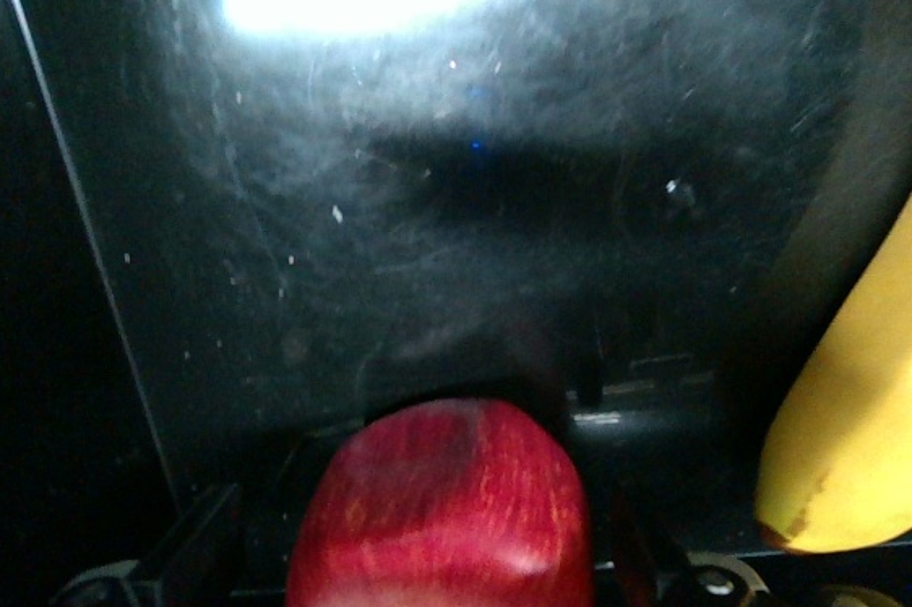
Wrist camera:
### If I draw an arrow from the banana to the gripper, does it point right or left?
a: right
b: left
b

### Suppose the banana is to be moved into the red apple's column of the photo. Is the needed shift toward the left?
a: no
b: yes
b

